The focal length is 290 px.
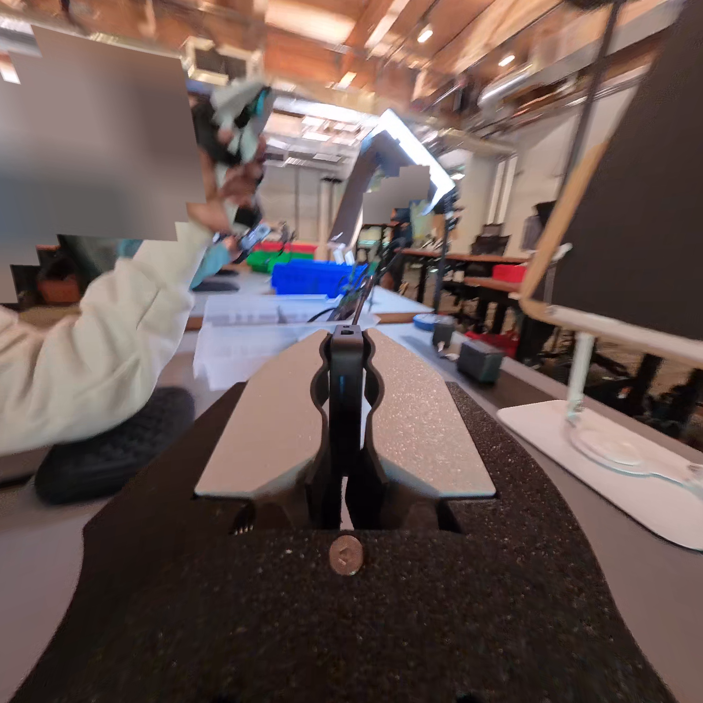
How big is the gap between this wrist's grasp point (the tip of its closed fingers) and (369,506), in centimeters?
9.8

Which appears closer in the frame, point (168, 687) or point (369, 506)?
point (168, 687)

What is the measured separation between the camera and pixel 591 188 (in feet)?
1.235

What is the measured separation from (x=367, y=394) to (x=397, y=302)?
94.5cm

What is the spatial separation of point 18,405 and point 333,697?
0.365 metres

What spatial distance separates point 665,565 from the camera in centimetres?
24.2

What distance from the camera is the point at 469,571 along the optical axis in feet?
0.159

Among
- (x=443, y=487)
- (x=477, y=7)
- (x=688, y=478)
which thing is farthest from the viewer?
(x=477, y=7)

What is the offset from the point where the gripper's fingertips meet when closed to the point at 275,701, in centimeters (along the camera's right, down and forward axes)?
(-0.8, 5.2, -10.8)

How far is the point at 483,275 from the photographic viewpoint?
8.298ft

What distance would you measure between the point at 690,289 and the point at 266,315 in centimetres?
61.5

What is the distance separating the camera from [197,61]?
3411 mm

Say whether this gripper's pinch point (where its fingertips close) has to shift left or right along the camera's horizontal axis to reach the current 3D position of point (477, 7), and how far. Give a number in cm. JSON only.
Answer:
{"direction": "right", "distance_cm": 143.1}

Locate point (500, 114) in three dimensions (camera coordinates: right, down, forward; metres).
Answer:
(2.191, -3.486, 4.331)

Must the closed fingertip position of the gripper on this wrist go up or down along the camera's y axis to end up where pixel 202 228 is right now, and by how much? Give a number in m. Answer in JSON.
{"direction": "up", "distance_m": 0.140}

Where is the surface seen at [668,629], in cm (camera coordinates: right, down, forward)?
(21.6, 18.9, 20.1)

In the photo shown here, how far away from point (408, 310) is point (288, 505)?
0.868m

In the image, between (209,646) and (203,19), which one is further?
(203,19)

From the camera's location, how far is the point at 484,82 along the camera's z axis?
4.208 metres

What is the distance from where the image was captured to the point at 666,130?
0.319 metres

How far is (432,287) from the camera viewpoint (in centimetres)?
459.0

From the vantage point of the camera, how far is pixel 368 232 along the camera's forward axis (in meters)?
4.711

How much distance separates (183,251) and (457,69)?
5.191m

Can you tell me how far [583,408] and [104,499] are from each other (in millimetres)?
628

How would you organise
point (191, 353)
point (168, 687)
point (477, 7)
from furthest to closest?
point (477, 7) > point (191, 353) > point (168, 687)

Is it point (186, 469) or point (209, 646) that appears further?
point (186, 469)

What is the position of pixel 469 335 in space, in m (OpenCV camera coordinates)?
(0.908, -0.126, 2.276)
